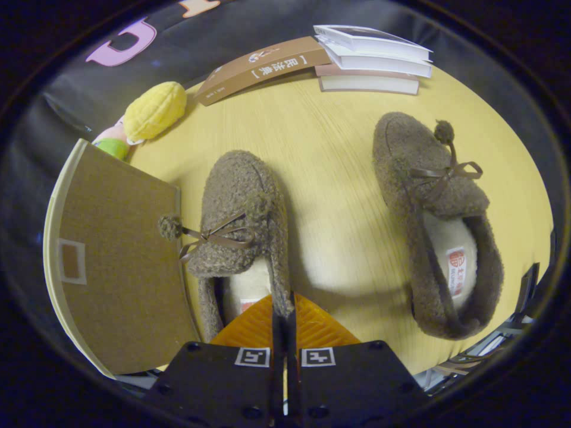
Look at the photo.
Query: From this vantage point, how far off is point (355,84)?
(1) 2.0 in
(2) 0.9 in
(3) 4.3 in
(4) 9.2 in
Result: (4) 9.2 in
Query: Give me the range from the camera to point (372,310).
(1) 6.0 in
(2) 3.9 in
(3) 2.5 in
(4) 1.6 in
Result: (1) 6.0 in
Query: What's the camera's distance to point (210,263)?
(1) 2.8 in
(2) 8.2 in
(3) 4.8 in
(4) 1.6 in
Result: (3) 4.8 in
